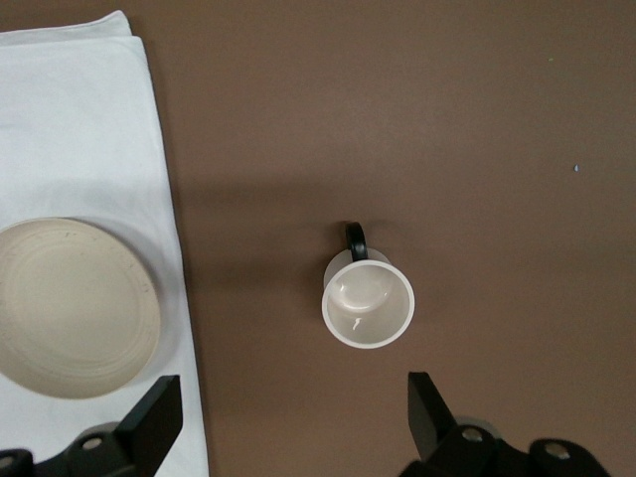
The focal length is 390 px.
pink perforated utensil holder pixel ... No pink perforated utensil holder in view.
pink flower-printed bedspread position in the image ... Can't see any pink flower-printed bedspread.
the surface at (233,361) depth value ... 498 millimeters.
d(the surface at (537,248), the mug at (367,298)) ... 218 millimeters.
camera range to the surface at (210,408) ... 512 millimeters.
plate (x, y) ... (70,308)
